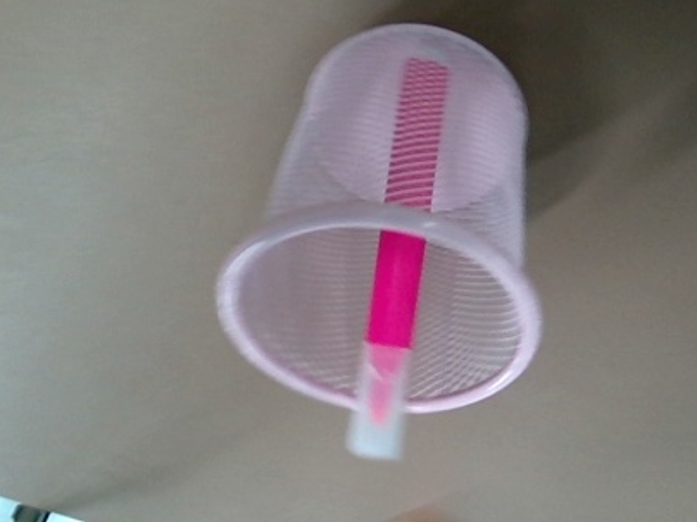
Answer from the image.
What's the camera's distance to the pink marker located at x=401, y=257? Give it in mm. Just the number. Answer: 201
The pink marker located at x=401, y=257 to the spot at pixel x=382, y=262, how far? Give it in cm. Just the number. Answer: 0.6
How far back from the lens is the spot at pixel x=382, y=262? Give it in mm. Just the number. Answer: 203
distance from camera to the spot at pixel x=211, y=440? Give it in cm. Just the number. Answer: 47.9
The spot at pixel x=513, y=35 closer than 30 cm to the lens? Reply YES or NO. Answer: YES
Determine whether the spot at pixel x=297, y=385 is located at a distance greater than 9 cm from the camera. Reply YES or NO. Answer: YES
